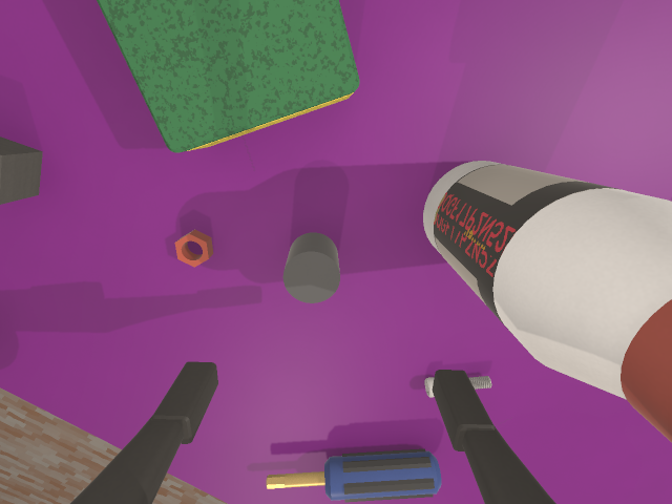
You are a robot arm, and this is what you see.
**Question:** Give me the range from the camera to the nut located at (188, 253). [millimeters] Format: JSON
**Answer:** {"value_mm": 144}

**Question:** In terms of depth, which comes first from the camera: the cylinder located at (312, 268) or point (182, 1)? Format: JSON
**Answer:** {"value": "point (182, 1)"}

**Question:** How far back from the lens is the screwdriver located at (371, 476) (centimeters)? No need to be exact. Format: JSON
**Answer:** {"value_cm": 18}

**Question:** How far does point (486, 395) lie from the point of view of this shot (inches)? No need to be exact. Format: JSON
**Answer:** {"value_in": 7}

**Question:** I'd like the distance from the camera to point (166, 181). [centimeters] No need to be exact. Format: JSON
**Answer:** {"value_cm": 14}

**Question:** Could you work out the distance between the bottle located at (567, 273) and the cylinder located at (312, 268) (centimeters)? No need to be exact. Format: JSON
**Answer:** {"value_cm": 8}

